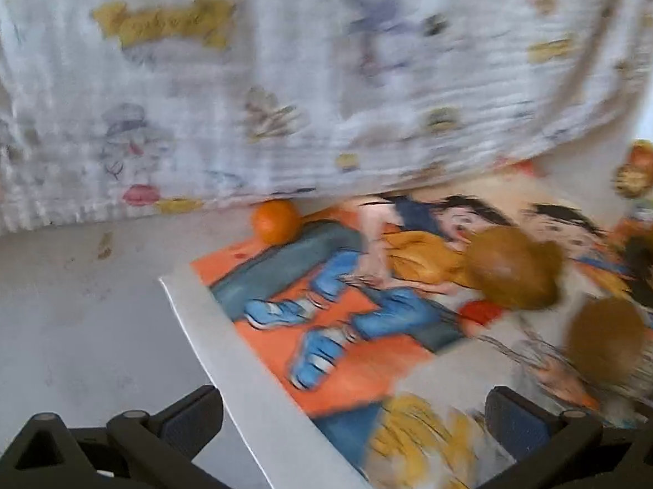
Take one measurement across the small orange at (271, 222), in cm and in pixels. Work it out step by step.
Physical size: about 3.5 cm
Endpoints: (252, 222), (301, 222)
Apparent size = 301 - 252 = 49 px
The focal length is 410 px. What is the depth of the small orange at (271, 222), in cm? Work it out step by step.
Distance = focal length * physical size / apparent size = 410 * 3.5 / 49 = 29.3 cm
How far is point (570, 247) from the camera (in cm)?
34.3
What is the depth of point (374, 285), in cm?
26.8
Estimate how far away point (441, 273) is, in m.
0.291
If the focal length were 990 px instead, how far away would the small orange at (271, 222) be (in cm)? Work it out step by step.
Distance = focal length * physical size / apparent size = 990 * 3.5 / 49 = 70.7 cm
